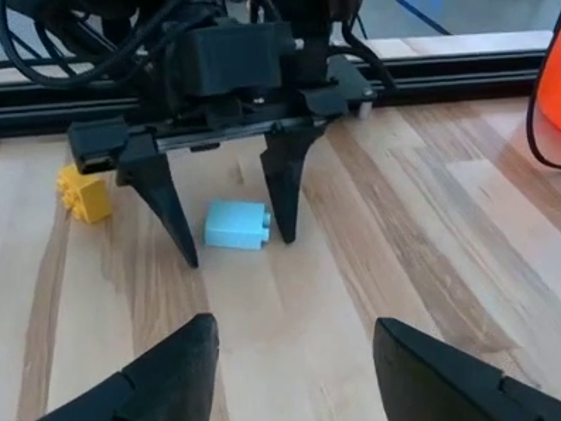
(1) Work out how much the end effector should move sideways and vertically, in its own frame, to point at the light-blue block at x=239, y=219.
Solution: 2.1cm left; 3.2cm down.
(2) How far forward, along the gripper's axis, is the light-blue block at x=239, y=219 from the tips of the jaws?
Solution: About 20.9cm.
